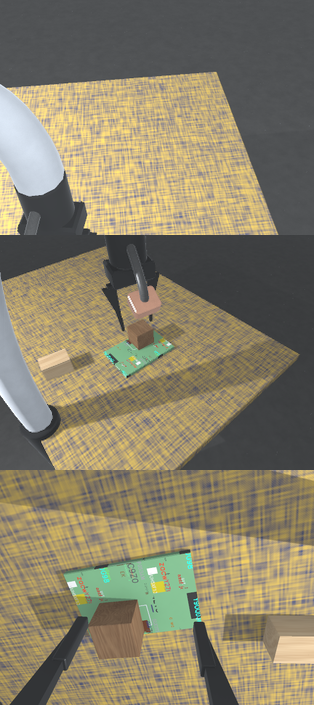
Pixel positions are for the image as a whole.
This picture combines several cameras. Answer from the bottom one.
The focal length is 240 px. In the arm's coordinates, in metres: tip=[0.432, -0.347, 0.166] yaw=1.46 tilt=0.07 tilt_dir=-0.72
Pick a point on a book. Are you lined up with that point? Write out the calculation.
Book: at (145, 584)
Spot straight below the gripper: (160, 530)
Error right in the picture ≈ -0.018 m
Error up in the picture ≈ -0.075 m
Picture right, in the arm's axes = (cos(yaw), sin(yaw)) = (cos(1.46), sin(1.46)) = (0.111, 0.994)
Picture up, in the arm's axes = (-sin(yaw), cos(yaw)) = (-0.994, 0.111)
Move = error right * picture right + error up * picture up = -0.018 * (0.111, 0.994) + (-0.075) * (-0.994, 0.111) = (0.073, -0.026) m
New position = tip + move = (0.432, -0.347) + (0.073, -0.026) = (0.505, -0.373) m
Distance to move = sqrt(0.073^2 + (-0.026)^2) = 0.077 m
Lined up (within 0.02 m)? 0.077 >= 0.02, so no
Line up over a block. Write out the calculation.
Block: at (117, 629)
Spot straight below the gripper: (160, 530)
Error right in the picture ≈ -0.047 m
Error up in the picture ≈ -0.112 m
Picture right, in the arm's axes = (cos(yaw), sin(yaw)) = (cos(1.46), sin(1.46)) = (0.111, 0.994)
Picture up, in the arm's axes = (-sin(yaw), cos(yaw)) = (-0.994, 0.111)
Move = error right * picture right + error up * picture up = -0.047 * (0.111, 0.994) + (-0.112) * (-0.994, 0.111) = (0.106, -0.059) m
New position = tip + move = (0.432, -0.347) + (0.106, -0.059) = (0.538, -0.406) m
Distance to move = sqrt(0.106^2 + (-0.059)^2) = 0.121 m
Already lined up (within 0.02 m)? 0.121 >= 0.02, so no
